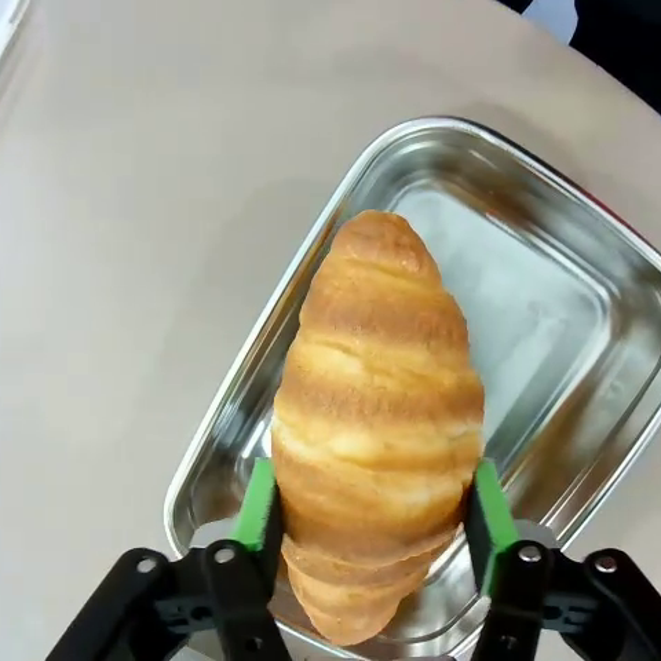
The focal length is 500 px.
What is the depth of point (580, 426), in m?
0.185
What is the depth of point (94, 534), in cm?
23.4
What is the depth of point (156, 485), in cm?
22.4
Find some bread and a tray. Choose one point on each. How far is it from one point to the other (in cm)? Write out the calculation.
Bread: at (378, 423), depth ~ 11.6 cm
Tray: at (583, 317), depth ~ 19.1 cm
Offset across the image ~ 8.8 cm
Depth offset = 19.1 - 11.6 = 7.5 cm
Total distance = sqrt(offset across the image**2 + depth offset**2) = sqrt(8.8**2 + 7.5**2) = 11.6 cm
